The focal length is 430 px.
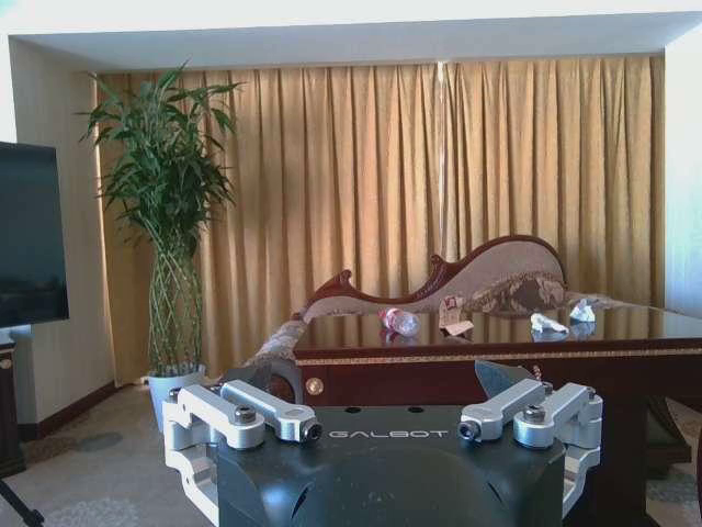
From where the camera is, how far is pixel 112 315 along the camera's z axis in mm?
3207

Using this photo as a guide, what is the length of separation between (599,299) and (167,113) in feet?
8.561

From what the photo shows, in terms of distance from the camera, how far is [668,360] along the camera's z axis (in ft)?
3.541

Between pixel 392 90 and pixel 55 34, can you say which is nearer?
pixel 55 34

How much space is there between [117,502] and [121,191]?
1.579 meters

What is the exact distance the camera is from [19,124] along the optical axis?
2417 mm

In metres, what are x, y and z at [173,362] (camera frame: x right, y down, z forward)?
(-1.070, 0.558, 2.574)

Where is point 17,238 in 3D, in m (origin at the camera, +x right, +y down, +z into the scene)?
(-1.730, -0.159, 2.206)

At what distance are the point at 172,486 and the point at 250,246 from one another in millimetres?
1729

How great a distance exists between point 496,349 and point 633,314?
24.01 inches

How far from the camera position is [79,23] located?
2348 mm

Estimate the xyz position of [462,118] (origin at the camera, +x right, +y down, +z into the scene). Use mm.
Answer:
(813, -1123, 3192)

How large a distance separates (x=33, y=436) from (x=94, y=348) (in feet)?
2.283

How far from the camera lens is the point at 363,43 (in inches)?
103.75

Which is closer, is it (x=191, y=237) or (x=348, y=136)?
(x=191, y=237)

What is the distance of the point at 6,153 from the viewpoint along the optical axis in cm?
217.5

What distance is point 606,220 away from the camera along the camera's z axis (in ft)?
10.574

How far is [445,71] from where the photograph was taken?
10.350 ft

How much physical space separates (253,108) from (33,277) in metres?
1.797

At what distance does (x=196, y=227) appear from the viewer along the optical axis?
8.343ft
